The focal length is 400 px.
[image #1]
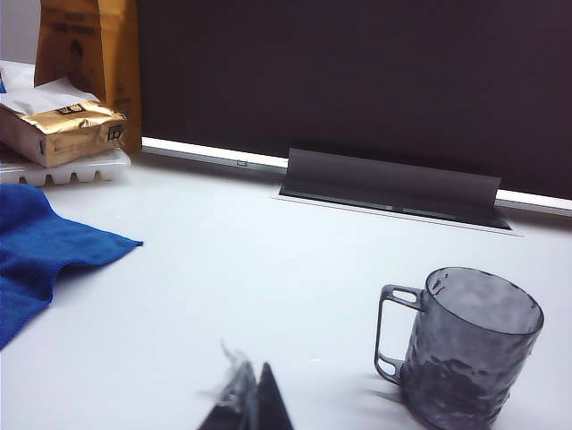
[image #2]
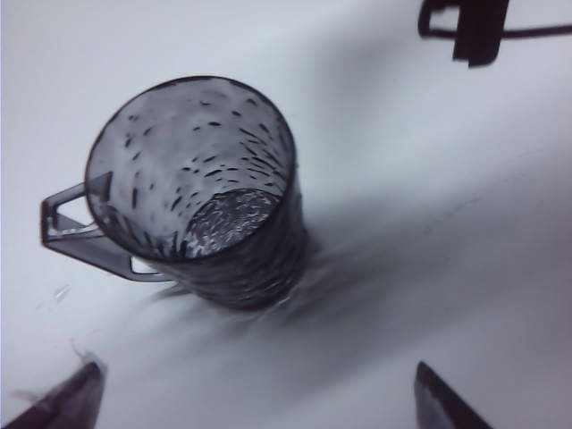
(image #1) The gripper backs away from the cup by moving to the left.
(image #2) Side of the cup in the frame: left.
